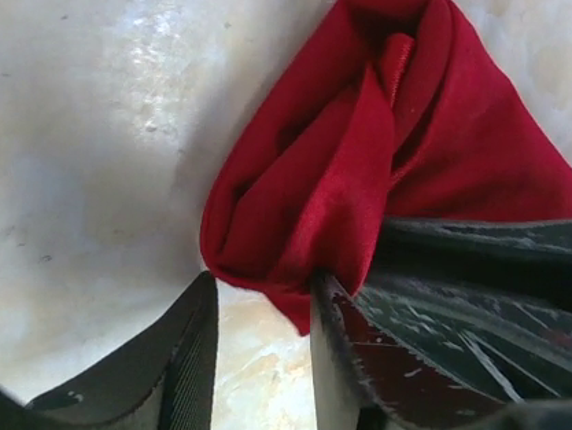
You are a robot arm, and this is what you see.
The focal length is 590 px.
Query: Let me know the depth of the point at (301, 149). Use cm. Leave out the unit.
Result: 13.6
Query: how far away is the point at (250, 239) from the camera in this shot
Use cm. Leave out the unit.
Result: 13.7
Query: In this image, which is closer: the point at (120, 169) or the point at (527, 136)?
Result: point at (120, 169)
Query: Is the point at (428, 298) less than 8 centimeters from the camera? Answer yes or no.
Result: no
Query: If you stretched a string from the point at (460, 366) straight to the point at (301, 149), how long would it be? Use cm. Leave out the unit.
Result: 6.6
Query: Which of the point at (460, 366) or the point at (517, 29) is the shorter distance from the camera?
Result: point at (460, 366)
Query: For the log: distance between the point at (428, 298) and the point at (250, 239)? Use cm. Leave out the unit.
Result: 4.4
